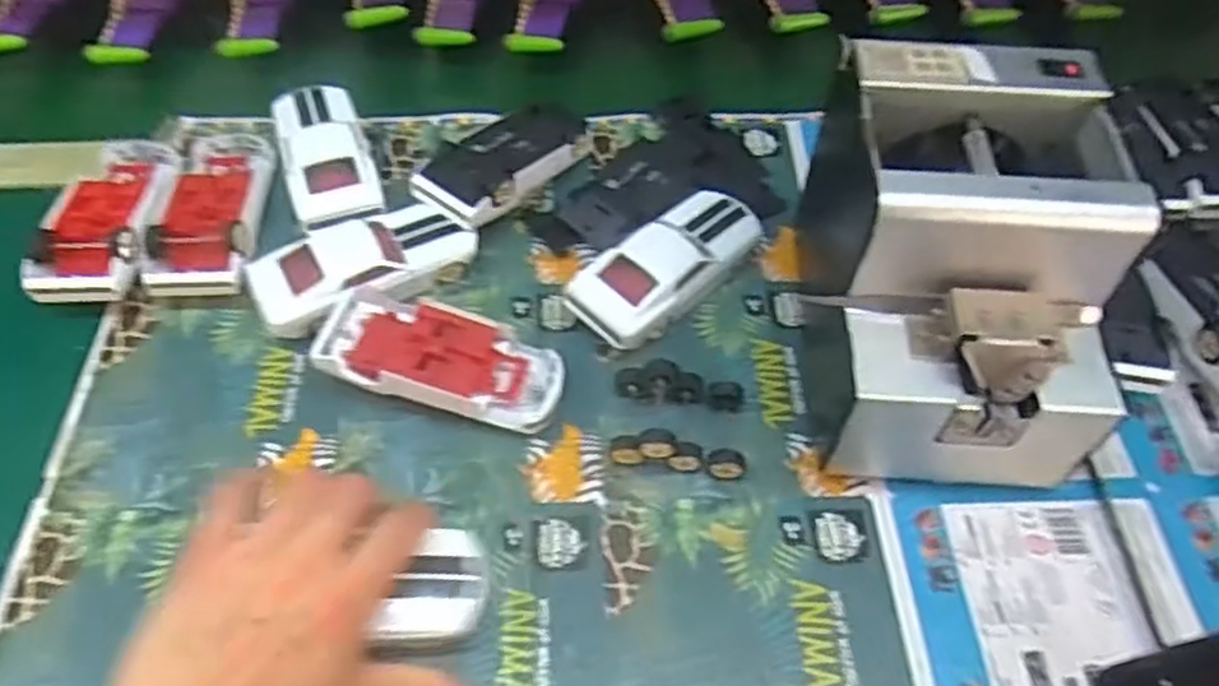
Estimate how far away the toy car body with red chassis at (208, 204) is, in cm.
53.0
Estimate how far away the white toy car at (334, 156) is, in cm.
56.0
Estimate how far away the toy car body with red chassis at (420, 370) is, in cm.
46.4
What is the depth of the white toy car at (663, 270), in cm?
50.9
